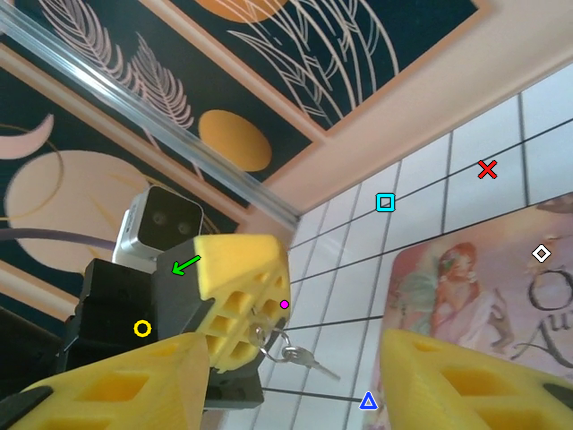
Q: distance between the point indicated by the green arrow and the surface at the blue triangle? approx. 7.8 inches
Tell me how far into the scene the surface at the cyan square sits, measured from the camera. approx. 22.7 inches
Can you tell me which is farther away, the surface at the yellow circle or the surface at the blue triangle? the surface at the blue triangle
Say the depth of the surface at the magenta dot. approx. 6.5 inches
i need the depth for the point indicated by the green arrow approx. 6.4 inches
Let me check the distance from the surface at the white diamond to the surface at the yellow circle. approx. 9.6 inches
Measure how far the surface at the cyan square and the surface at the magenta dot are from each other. approx. 17.7 inches
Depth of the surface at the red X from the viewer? approx. 16.9 inches
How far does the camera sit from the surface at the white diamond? approx. 9.0 inches
